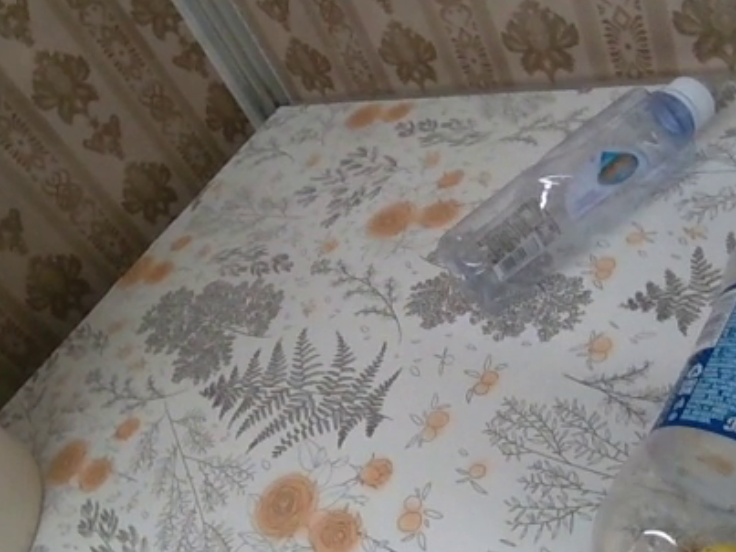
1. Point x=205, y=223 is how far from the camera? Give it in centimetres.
68.7 centimetres from the camera.
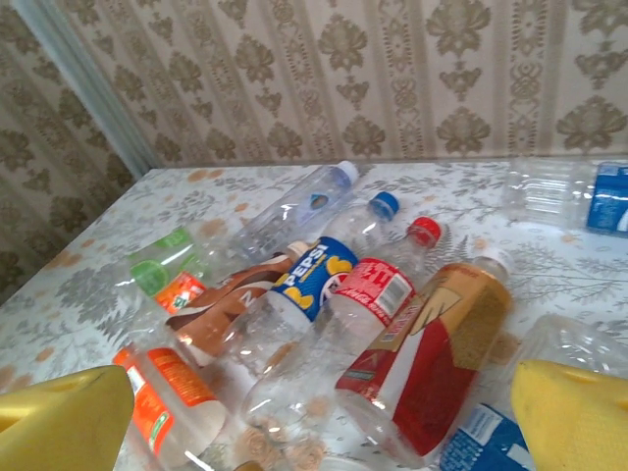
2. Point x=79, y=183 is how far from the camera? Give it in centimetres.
71.5 centimetres from the camera.
